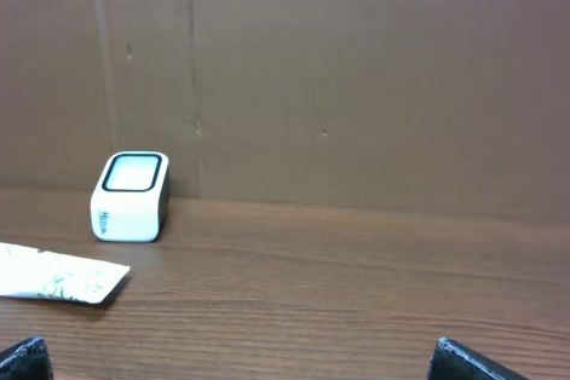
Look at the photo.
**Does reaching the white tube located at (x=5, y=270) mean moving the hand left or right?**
Hmm, left.

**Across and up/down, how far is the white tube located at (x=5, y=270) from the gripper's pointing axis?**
You'd move 241 millimetres left and 146 millimetres down.

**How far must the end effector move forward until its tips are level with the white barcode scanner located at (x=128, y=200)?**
The white barcode scanner located at (x=128, y=200): 397 millimetres.

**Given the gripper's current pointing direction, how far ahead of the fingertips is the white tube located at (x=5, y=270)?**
269 millimetres from the fingertips.

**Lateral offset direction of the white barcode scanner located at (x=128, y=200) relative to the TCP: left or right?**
Looks like left.

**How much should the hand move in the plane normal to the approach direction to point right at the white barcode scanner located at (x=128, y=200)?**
Move 143 millimetres left and 121 millimetres down.

